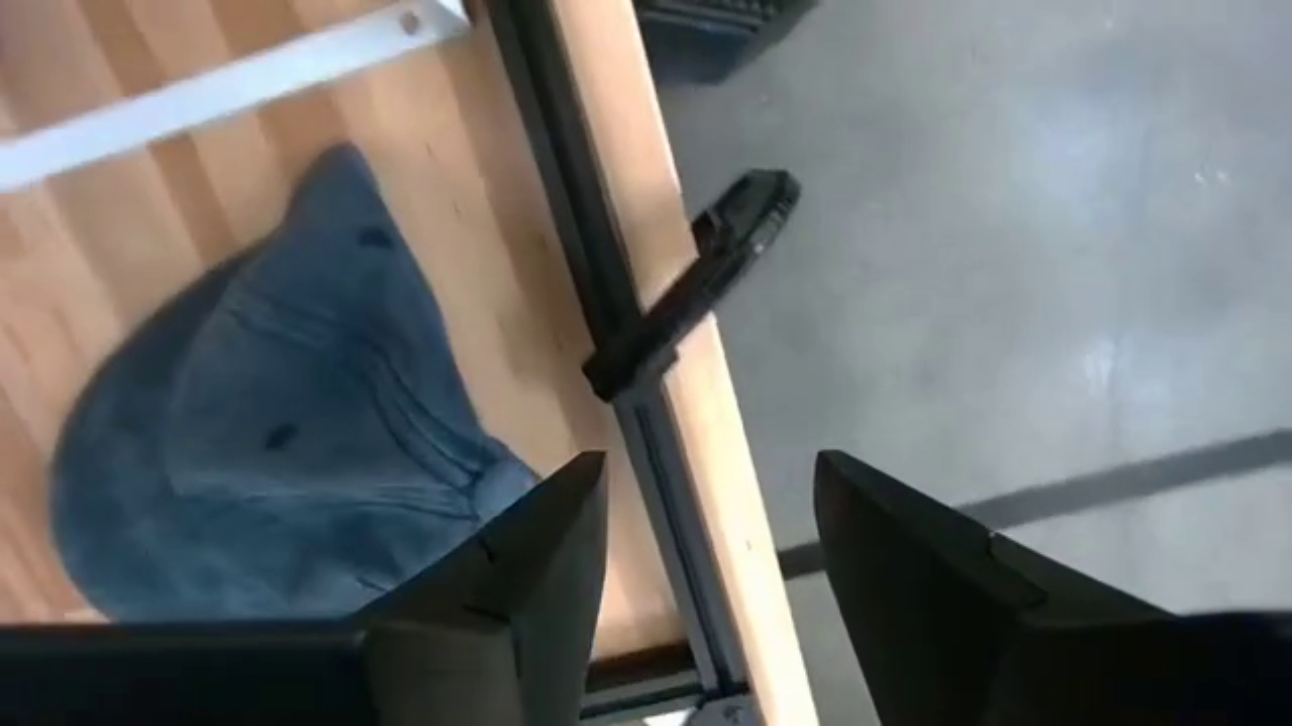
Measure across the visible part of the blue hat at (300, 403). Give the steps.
Physical span: about 16.2 cm
Opposite edges: (58, 545), (440, 323)
Span in the image = sqrt((440 - 58)^2 + (545 - 323)^2) = 442 px
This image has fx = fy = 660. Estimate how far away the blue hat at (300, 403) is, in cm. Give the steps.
Distance from the camera = focal length * physical span / span in the image = 660 * 16.2 / 442 = 24.2 cm
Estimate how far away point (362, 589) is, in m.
0.231
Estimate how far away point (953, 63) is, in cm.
97.9
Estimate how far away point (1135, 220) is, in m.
1.048
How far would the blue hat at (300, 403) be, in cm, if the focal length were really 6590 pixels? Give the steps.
Distance from the camera = focal length * physical span / span in the image = 6590 * 16.2 / 442 = 241.5 cm
